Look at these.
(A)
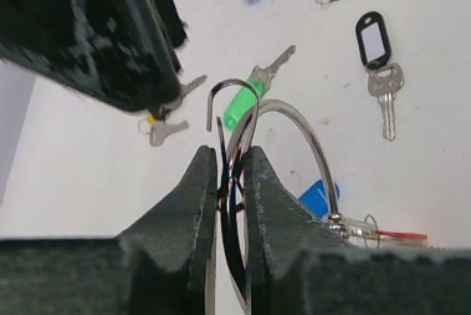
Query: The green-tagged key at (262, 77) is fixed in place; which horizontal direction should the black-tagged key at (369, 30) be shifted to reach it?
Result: Left.
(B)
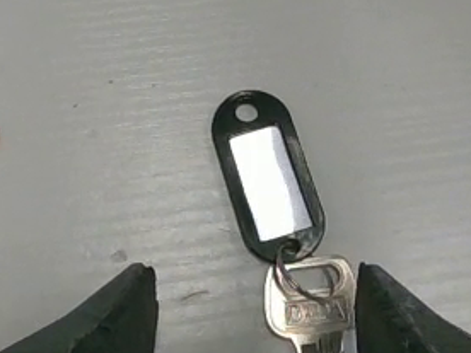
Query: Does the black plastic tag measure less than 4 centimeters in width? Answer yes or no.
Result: Yes.
